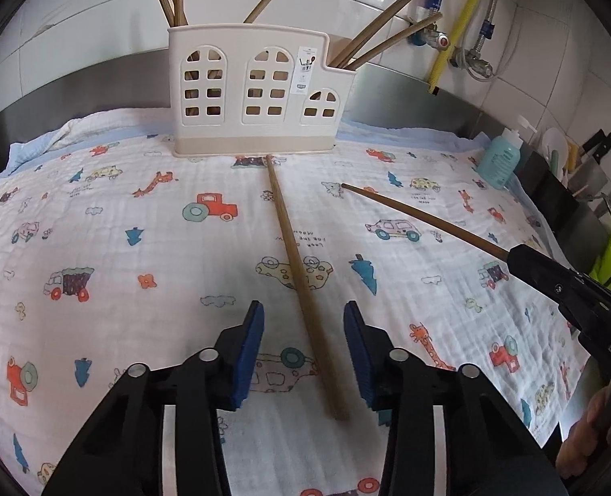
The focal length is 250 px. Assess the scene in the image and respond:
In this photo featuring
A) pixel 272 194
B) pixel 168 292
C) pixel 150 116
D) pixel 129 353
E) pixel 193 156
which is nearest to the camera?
pixel 129 353

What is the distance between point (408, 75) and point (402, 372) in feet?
1.530

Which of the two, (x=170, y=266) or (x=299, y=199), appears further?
(x=299, y=199)

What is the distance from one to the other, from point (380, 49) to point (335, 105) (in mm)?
83

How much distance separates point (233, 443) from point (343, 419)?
0.191 feet

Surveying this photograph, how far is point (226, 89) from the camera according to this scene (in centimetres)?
18.8

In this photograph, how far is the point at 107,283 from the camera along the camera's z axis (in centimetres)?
12.7

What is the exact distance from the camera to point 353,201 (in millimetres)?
230

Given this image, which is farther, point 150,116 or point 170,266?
point 150,116

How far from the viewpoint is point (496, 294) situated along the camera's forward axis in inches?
7.34

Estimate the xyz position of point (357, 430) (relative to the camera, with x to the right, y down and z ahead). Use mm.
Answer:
(28, 98, 104)

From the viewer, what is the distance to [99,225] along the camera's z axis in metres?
0.153

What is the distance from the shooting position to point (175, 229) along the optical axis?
168 millimetres

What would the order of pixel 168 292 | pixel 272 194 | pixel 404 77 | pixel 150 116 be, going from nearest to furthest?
pixel 168 292 → pixel 272 194 → pixel 150 116 → pixel 404 77

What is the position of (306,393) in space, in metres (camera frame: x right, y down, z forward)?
(0.001, 0.077, 0.116)

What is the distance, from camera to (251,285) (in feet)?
0.499

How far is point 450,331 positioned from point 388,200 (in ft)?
0.418

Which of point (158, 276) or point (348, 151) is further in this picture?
point (348, 151)

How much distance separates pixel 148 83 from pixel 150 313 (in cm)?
32.0

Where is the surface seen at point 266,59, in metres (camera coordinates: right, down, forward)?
(-0.034, -0.169, 0.174)

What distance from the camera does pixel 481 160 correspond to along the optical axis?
1.260 feet

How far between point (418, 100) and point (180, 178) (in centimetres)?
43.0

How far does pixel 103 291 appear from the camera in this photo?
0.122 meters
